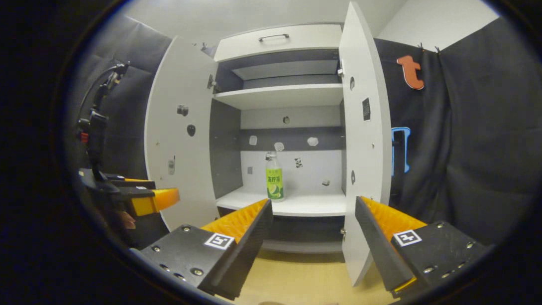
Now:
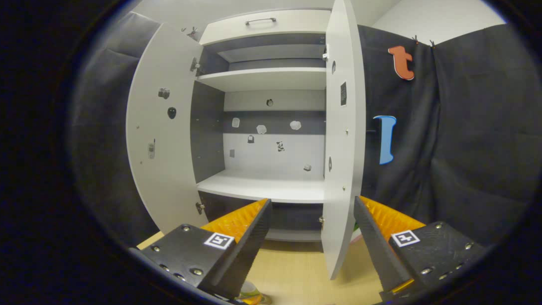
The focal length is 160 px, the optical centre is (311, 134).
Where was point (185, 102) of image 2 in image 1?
[204, 120]
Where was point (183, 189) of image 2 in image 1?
[203, 205]
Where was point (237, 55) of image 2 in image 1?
[251, 72]
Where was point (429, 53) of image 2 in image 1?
[435, 60]
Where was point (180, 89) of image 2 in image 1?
[199, 107]
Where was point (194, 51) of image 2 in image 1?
[209, 68]
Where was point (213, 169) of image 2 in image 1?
[231, 186]
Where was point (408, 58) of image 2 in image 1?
[417, 66]
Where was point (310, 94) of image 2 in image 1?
[326, 111]
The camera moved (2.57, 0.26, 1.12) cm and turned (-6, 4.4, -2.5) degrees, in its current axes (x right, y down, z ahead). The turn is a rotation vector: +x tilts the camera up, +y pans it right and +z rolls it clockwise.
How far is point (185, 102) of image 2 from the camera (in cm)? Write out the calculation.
Match in image 1: (204, 120)
Lens distortion: too large to triangulate
Depth by eye ≈ 42.1 cm
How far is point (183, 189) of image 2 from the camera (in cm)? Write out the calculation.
Match in image 1: (203, 205)
Lens distortion: too large to triangulate
Depth by eye ≈ 39.6 cm
